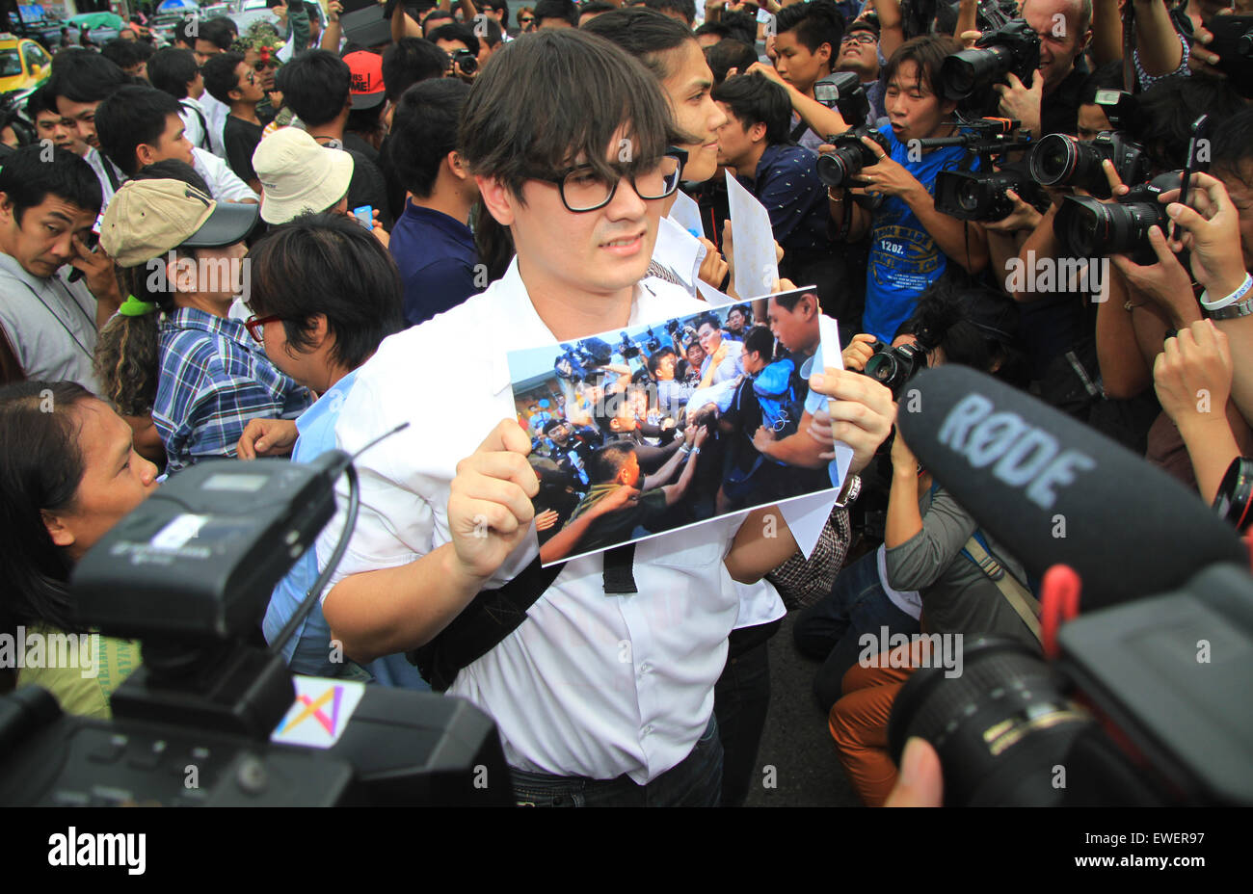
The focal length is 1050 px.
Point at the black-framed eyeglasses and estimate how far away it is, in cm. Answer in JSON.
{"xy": [602, 192], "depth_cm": 91.2}
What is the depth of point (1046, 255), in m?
1.806
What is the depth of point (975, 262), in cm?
200.6
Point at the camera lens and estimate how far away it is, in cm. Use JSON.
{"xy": [990, 725], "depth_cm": 63.6}
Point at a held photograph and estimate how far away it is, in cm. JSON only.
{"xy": [667, 421], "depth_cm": 92.1}
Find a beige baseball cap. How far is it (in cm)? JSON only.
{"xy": [170, 221], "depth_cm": 153.6}
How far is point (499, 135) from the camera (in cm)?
91.0
